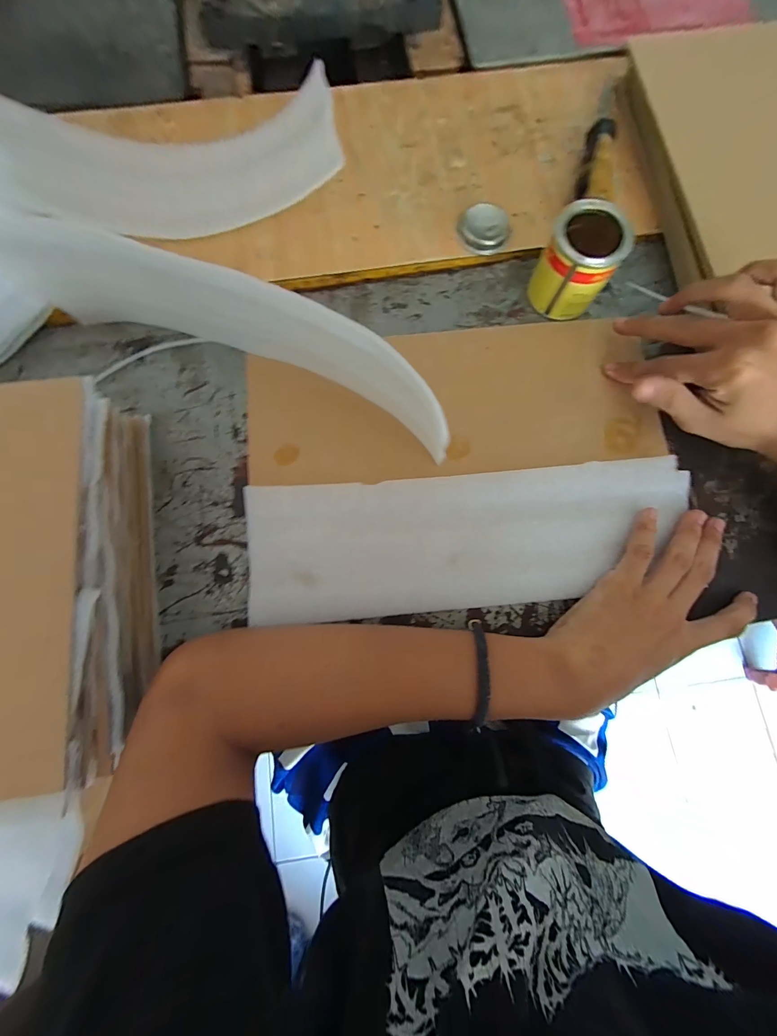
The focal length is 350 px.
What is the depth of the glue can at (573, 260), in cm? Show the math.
Edges: (616, 206), (537, 314)
Actual size: about 10.8 cm
Size in the image = sqrt((616 - 537)^2 + (314 - 206)^2) = 134 px
Distance = focal length * actual size / size in the image = 350 * 10.8 / 134 = 28.2 cm
